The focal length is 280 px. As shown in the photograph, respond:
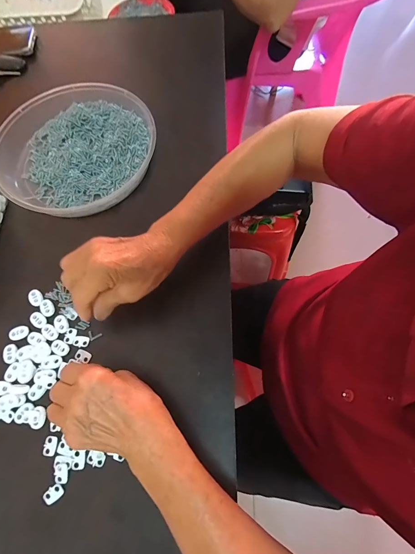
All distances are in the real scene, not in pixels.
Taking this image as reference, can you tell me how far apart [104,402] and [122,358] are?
0.297ft

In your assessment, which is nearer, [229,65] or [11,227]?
[11,227]

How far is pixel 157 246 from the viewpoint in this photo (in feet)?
0.911

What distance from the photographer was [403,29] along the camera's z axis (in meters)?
1.800

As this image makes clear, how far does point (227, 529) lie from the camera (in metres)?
0.203

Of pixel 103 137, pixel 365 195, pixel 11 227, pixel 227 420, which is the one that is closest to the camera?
pixel 365 195

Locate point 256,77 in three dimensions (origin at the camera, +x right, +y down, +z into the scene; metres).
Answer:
(0.158, -0.659, 0.967)

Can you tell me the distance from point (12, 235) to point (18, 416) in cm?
24.0

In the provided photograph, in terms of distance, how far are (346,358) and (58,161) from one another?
462 millimetres

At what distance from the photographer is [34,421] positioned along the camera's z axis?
0.945 feet

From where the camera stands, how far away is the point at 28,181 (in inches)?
16.35

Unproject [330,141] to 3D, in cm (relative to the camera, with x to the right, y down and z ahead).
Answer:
(11.1, -12.2, 26.5)

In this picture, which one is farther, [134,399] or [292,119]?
[292,119]

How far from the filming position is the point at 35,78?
548mm

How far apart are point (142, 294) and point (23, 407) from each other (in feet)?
0.615

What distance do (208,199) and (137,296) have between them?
123 mm

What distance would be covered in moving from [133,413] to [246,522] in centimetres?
12.5

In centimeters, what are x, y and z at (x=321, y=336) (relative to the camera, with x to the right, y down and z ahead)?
(12.8, 6.9, 32.1)

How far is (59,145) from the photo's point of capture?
433mm

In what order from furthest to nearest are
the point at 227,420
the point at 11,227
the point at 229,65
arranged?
1. the point at 229,65
2. the point at 11,227
3. the point at 227,420

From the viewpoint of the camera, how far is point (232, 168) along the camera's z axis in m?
0.299

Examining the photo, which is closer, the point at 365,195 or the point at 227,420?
the point at 365,195

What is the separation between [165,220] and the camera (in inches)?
11.58
